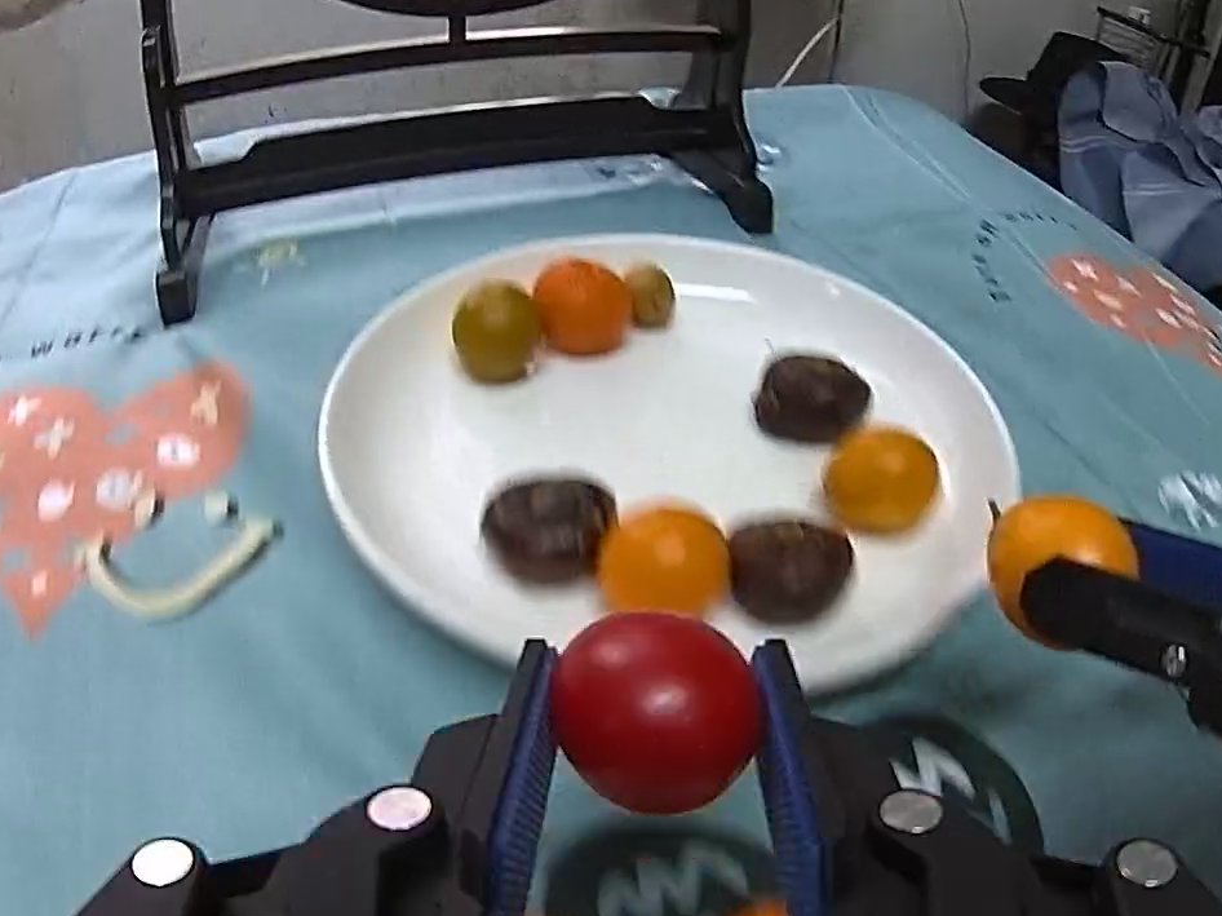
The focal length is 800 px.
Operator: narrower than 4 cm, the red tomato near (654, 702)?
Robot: yep
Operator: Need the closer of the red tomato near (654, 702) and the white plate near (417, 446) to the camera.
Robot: The red tomato is nearer the lens.
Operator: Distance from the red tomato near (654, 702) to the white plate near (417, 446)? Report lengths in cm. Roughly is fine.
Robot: Estimated: 21 cm.
